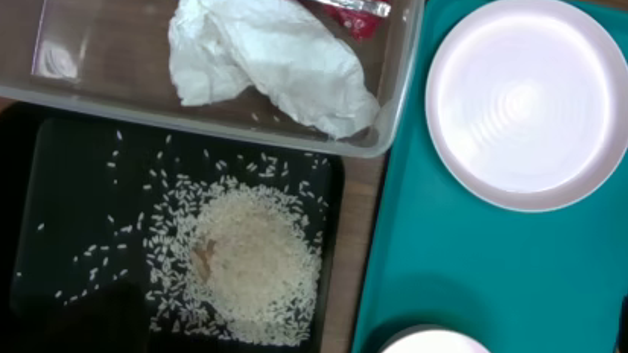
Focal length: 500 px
- distance, fingertips to the plate at 528,89 (cm): 37.8
- the black tray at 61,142 left or right of hand: left
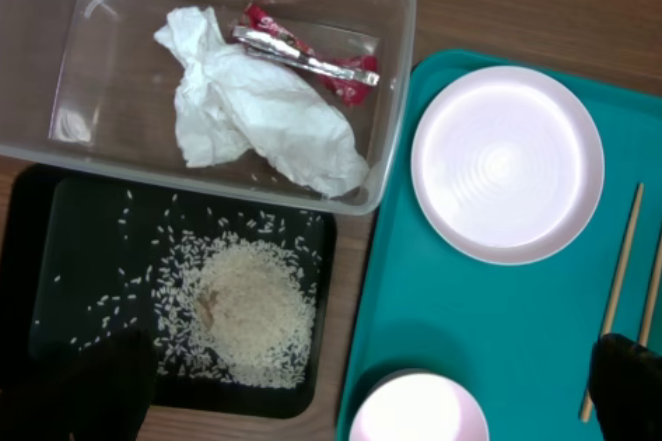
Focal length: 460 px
- distance, fingertips to the black tray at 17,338 (cm): 43.8
- the plate at 505,151 left or right of hand: right
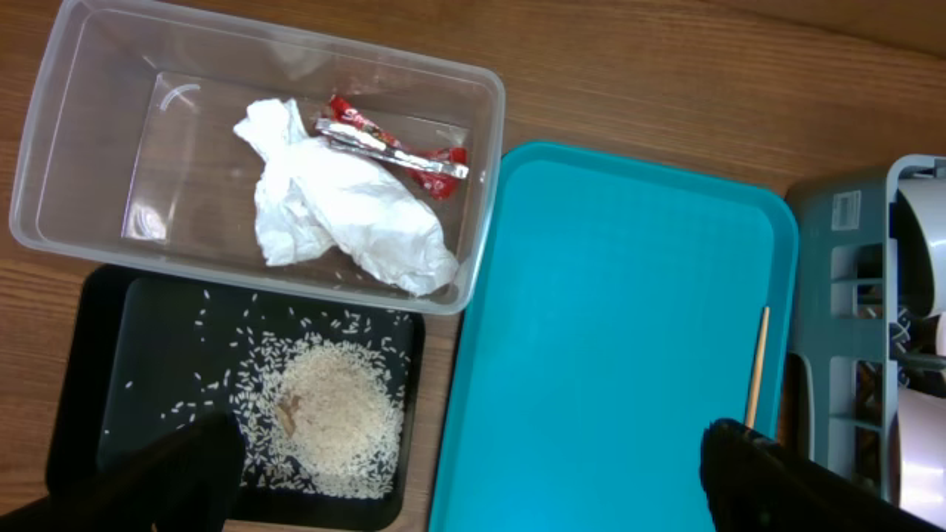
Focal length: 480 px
- distance, fingertips to the black tray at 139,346 (cm): 42.3
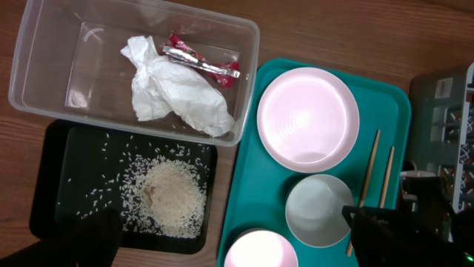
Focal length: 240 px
- distance, fingertips to the black tray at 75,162 (cm): 41.6
